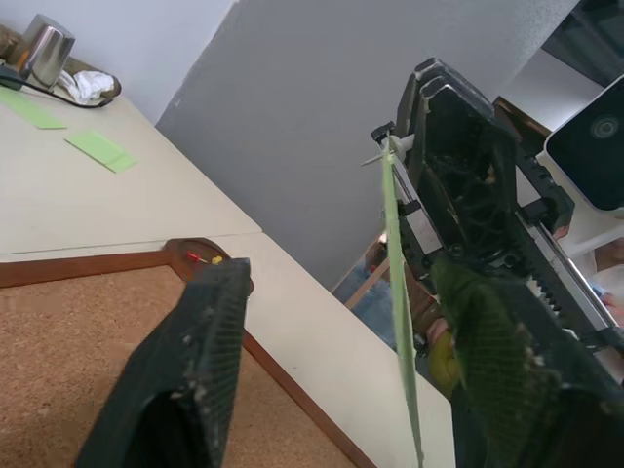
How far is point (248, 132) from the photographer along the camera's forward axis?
2.825 ft

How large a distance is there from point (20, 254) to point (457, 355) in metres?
0.293

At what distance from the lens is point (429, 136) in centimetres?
10.1

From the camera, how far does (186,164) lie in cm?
69.1

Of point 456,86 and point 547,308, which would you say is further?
point 456,86

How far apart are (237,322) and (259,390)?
0.792 ft

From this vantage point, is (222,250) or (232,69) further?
(232,69)

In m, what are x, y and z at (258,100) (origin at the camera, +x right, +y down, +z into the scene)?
(-0.116, -0.303, 0.844)

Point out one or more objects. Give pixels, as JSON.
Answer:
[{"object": "note", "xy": [395, 293]}]

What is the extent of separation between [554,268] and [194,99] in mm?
899

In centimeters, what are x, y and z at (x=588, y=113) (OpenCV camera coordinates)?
(9.4, -4.3, 12.9)

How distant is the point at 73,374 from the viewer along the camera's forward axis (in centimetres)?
20.3

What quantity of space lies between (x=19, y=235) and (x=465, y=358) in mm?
316

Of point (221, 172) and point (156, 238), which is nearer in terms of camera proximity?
point (156, 238)

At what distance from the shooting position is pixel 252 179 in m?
0.880

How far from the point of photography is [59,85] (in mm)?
580

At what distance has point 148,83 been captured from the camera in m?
0.809

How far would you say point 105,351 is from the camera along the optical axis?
229 millimetres
